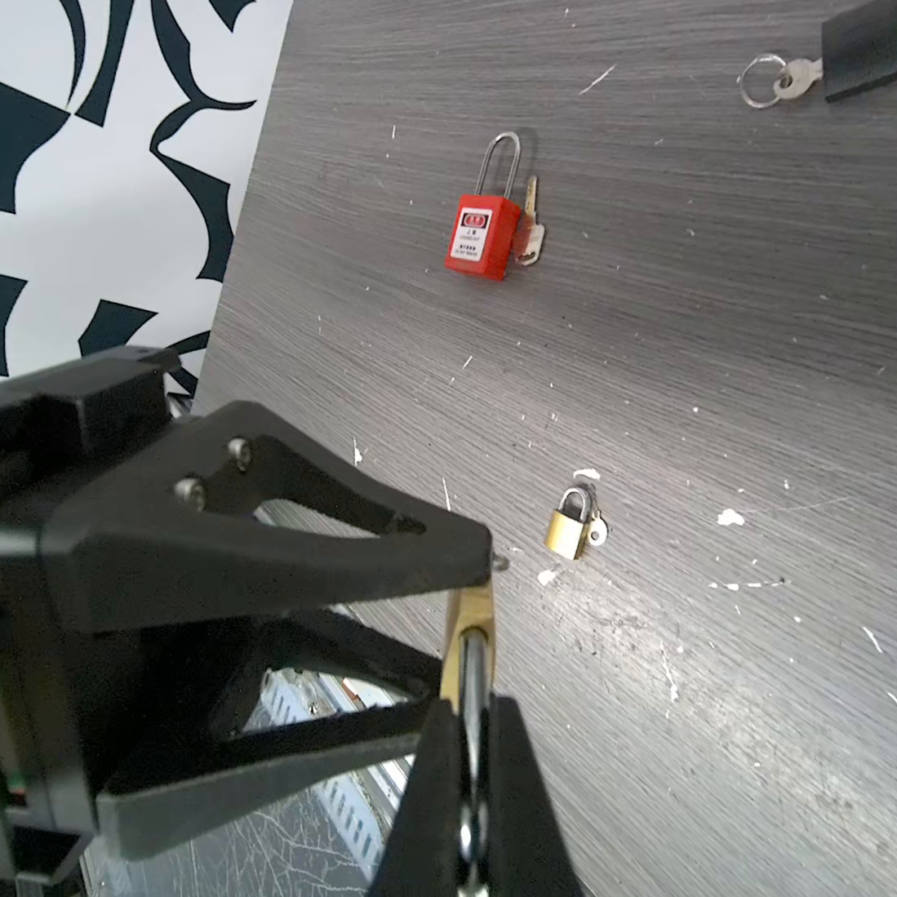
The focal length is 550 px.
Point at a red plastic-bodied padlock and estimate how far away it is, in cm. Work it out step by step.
Location: (489, 215)
Edges: (462, 196), (521, 210)
Size in pixels = sqrt((521 - 462)^2 + (210 - 196)^2) = 61 px
Actual size: about 4.0 cm
Depth = focal length * actual size / size in pixels = 550 * 4.0 / 61 = 36.1 cm
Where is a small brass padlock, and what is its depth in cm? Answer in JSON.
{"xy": [576, 511], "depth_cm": 30.3}
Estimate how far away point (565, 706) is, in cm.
29.7
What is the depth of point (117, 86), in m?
0.569
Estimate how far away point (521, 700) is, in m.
0.315
